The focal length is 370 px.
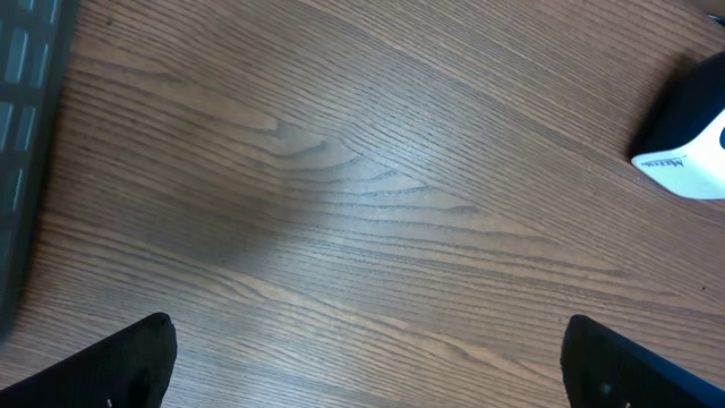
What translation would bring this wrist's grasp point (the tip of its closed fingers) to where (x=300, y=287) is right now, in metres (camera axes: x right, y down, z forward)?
(-0.052, 0.034, 0.209)

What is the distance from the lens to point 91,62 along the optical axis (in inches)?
9.90

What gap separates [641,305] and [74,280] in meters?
0.521

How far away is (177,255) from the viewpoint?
28.0cm

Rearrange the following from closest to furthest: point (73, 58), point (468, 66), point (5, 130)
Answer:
point (5, 130) < point (73, 58) < point (468, 66)

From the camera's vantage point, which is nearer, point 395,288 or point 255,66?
point 255,66

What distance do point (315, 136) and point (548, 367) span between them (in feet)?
1.061

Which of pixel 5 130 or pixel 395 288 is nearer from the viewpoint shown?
pixel 5 130

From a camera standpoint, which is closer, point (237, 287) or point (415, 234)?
point (237, 287)

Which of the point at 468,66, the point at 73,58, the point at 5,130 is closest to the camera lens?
the point at 5,130

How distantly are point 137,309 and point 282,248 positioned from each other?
0.389 feet

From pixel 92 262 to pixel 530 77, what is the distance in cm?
38.4

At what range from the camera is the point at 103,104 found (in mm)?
256

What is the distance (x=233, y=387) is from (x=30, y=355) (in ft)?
0.486

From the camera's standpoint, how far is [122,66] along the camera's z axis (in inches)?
10.07

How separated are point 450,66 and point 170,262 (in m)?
0.273

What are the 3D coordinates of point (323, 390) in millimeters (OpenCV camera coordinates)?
(-36, 162, 321)

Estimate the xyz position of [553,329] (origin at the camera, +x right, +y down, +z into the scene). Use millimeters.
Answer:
(188, 123, 363)

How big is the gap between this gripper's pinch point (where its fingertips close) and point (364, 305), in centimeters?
22.9

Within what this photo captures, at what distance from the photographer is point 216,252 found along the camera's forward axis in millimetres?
286

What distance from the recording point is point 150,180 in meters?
0.269

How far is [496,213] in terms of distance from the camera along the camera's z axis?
333 millimetres

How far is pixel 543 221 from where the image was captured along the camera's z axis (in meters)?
0.344

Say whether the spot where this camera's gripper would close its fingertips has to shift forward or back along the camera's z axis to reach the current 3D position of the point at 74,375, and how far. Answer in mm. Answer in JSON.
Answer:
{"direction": "back", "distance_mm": 32}

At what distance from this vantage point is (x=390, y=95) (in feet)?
0.977

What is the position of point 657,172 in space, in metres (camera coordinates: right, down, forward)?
(0.278, -0.031, 0.344)

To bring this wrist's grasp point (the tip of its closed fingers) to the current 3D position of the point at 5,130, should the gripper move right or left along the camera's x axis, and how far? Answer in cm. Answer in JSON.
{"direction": "left", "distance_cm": 18.2}
